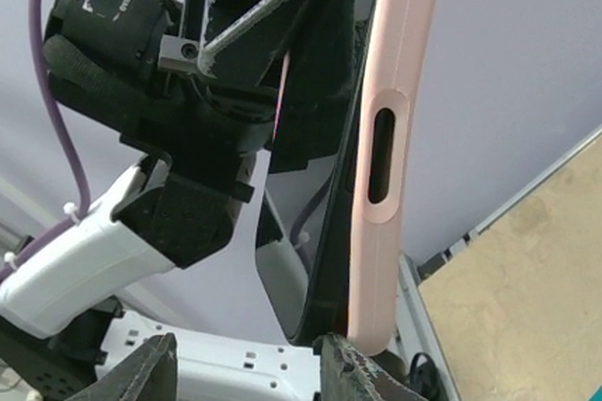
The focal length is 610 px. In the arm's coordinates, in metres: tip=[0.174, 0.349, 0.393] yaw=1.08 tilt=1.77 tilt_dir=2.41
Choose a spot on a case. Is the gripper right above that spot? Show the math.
Case: pixel (389, 138)
Where the gripper would land: below the image
Gap right in the image ≈ 0.064 m
Gap up in the image ≈ 0.001 m
Image right, in the arm's axes = (cos(yaw), sin(yaw)) = (cos(1.08), sin(1.08)) = (0.471, 0.882)
Image up, in the arm's axes = (-sin(yaw), cos(yaw)) = (-0.882, 0.471)
Move = gap right · image right + gap up · image up = 0.064 · (0.471, 0.882) + 0.001 · (-0.882, 0.471) = (0.029, 0.057) m
Goal = tip + move = (0.174, 0.349) + (0.029, 0.057) = (0.203, 0.406) m
Distance to move = √(0.029² + 0.057²) = 0.064 m
Lined up (within 0.02 m)? 0.064 ≥ 0.02, so no
